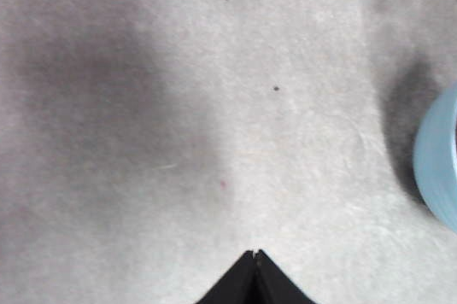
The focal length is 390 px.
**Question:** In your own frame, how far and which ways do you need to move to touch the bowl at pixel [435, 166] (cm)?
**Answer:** right by 10.1, up by 0.5, forward by 9.2

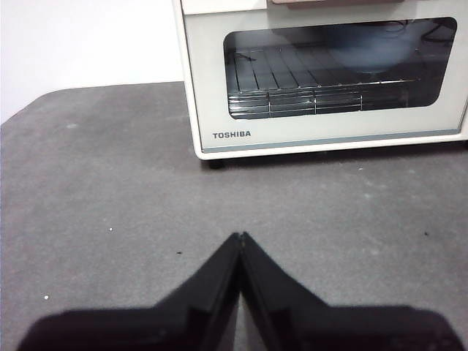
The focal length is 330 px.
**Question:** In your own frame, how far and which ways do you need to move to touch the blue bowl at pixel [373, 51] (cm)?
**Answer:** right by 13.1, up by 7.2, forward by 23.3

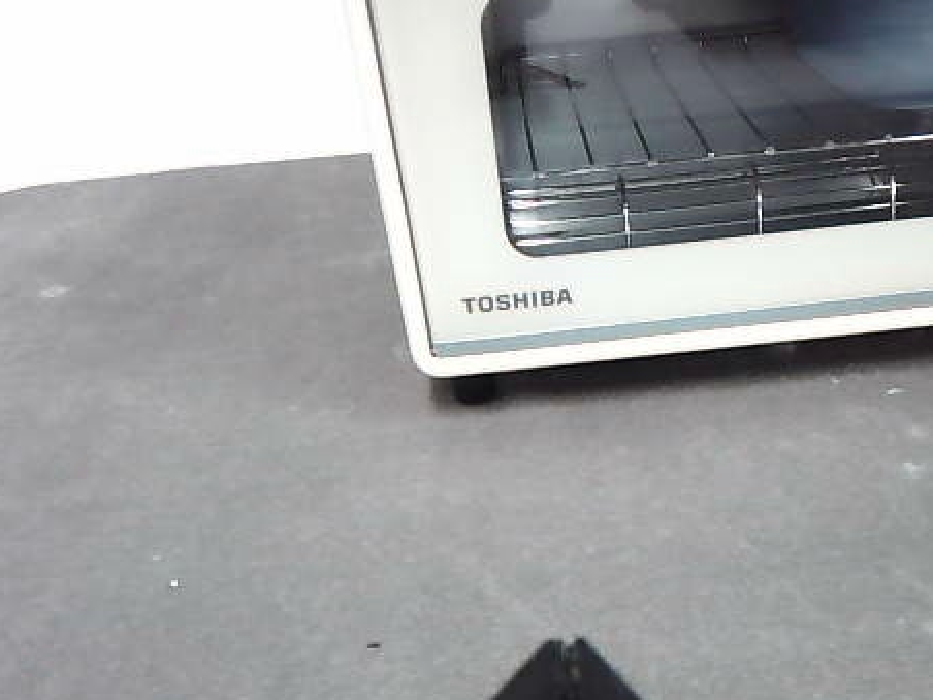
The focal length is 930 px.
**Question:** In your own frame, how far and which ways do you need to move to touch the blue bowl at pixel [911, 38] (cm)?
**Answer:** right by 11.5, up by 10.0, forward by 22.8

